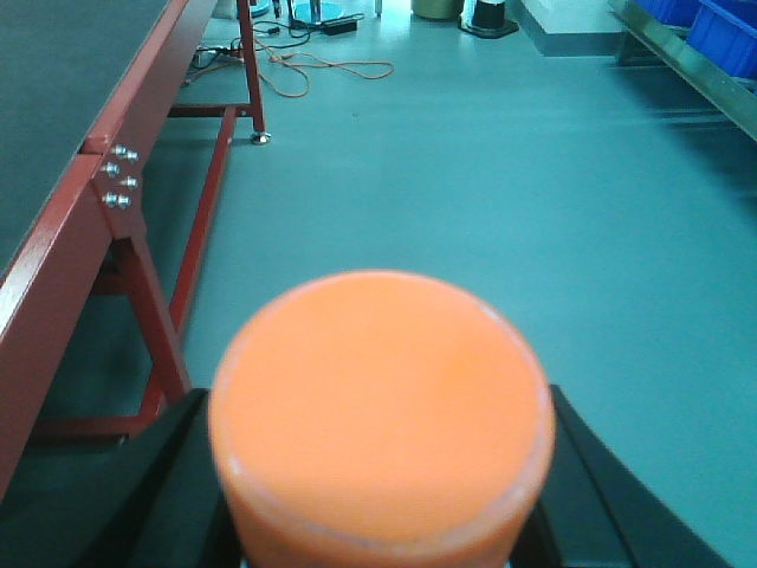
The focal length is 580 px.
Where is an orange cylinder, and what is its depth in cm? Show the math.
Position in the image: (381, 407)
Edges: (208, 419), (555, 419)
Apparent span = 555 - 208 = 347 px
Actual span: about 4.9 cm
Distance from the camera = focal length * actual span / apparent span = 580 * 4.9 / 347 = 8.2 cm
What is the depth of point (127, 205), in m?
0.773
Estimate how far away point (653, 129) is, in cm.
226.4
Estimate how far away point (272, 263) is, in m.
1.704
